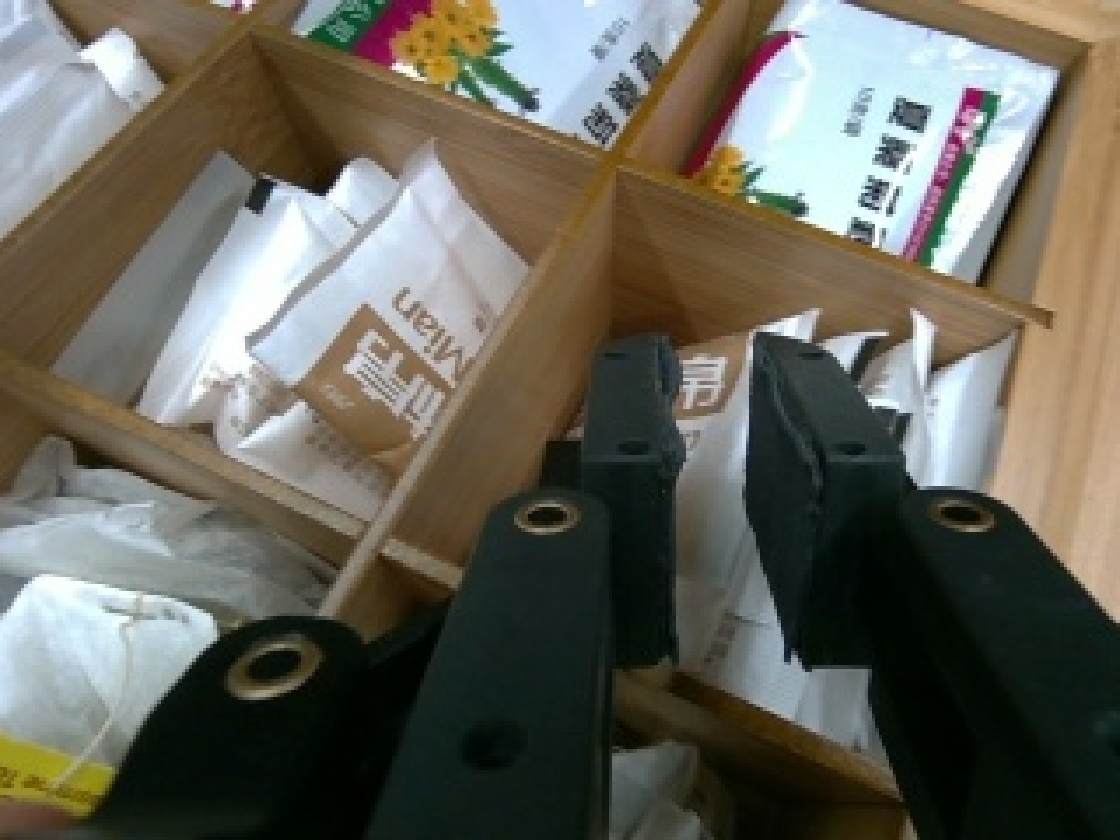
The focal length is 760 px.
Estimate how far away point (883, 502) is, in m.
0.060
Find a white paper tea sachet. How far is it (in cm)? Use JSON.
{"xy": [372, 337], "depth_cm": 12.0}
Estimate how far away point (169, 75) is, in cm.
14.4
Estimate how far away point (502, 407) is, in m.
0.112
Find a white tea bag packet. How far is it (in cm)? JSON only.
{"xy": [883, 113], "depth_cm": 14.6}
